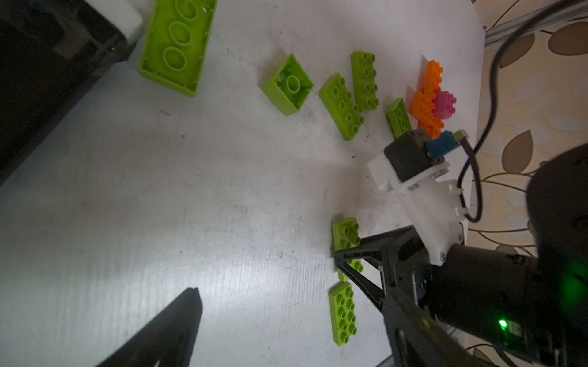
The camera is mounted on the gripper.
- Which of the pink brick seen at column 444, row 105 or the lime bricks could the wrist camera touch with a longer straight move?
- the pink brick
- When passing the lime bricks over to the pink brick seen at column 444, row 105, does the object travel rightward in the photo?
- yes
- Drawing a vertical line through the lime bricks, how many of the pink brick seen at column 444, row 105 and the lime bricks lie strictly to its right in the picture: one or none?
- one
- If a cord tied at the lens exactly reached the pink brick seen at column 444, row 105, would it be too short for the lime bricks?
- no
